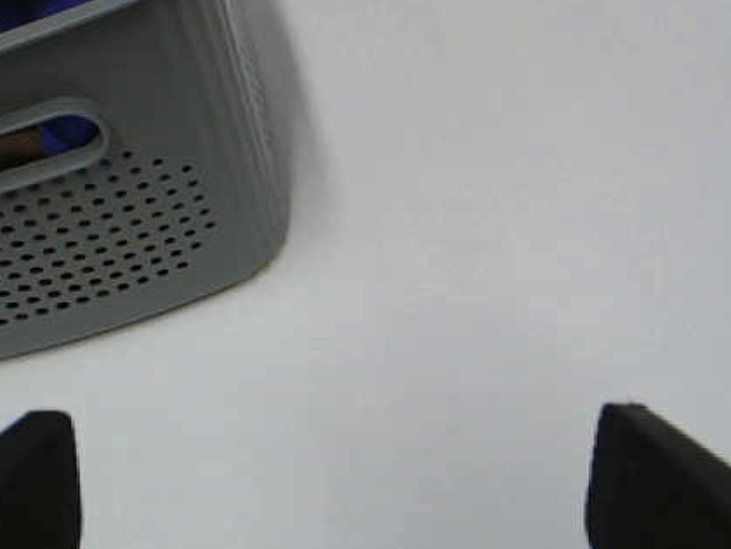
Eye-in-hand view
Does the camera see the point at (389, 271) from a shorter distance than the point at (257, 471)? Yes or no? Answer: No
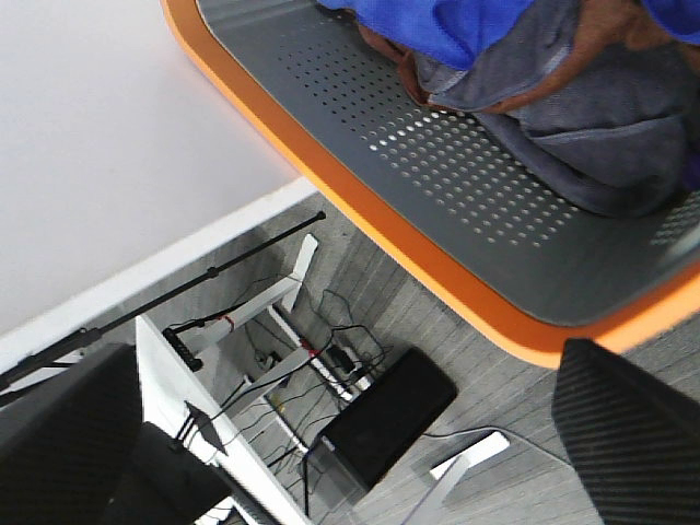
Does the camera see the black box at (382, 421) from a shorter distance than the brown cloth at (606, 33)? Yes or no? Answer: No
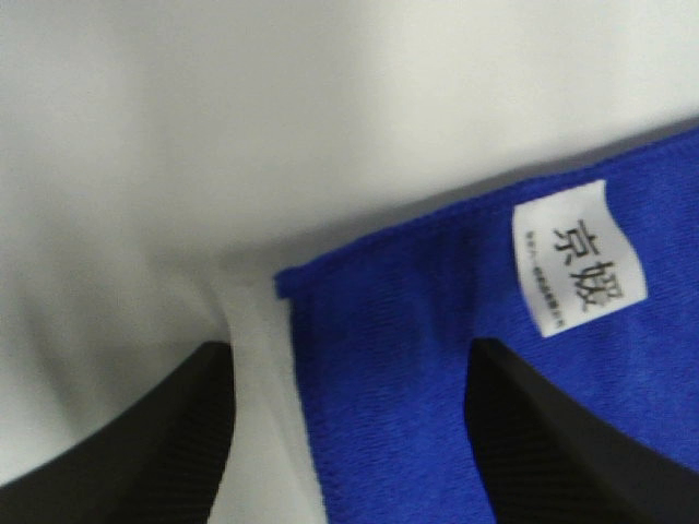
Does the camera see the point at (109, 24) from a shorter distance than the tag at (579, 268)? Yes or no? Answer: Yes
